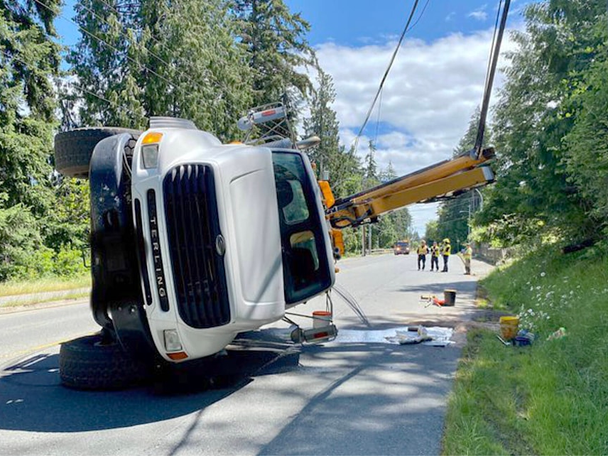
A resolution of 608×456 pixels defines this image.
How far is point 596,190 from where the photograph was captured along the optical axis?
7.93 meters

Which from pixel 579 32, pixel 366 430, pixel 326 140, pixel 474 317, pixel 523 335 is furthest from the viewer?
pixel 326 140

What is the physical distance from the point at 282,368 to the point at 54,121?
62.6ft

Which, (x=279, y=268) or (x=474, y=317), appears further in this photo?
(x=474, y=317)

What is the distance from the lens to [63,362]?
16.3 ft

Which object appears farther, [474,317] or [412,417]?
[474,317]

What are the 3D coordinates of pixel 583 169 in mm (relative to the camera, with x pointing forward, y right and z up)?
(7871, 4626, 970)

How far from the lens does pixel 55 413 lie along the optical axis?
167 inches

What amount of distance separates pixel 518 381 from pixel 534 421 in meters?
1.21

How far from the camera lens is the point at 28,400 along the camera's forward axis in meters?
4.57

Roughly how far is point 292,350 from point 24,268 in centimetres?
1521

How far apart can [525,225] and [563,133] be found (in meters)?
4.36

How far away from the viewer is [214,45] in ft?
85.1

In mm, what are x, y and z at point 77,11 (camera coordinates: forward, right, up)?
(24687, -11746, 11230)

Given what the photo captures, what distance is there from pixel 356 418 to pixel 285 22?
36239 millimetres

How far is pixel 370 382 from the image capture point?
204 inches

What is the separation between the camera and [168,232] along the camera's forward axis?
405 cm

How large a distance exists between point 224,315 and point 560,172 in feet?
32.8

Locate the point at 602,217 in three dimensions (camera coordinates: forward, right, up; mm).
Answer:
(10102, 6345, 219)

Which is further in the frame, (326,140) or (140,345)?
(326,140)

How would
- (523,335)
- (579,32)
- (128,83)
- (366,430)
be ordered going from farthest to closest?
(128,83) → (579,32) → (523,335) → (366,430)

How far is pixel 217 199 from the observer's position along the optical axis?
4.07 metres

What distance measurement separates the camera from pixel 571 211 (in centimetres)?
1145
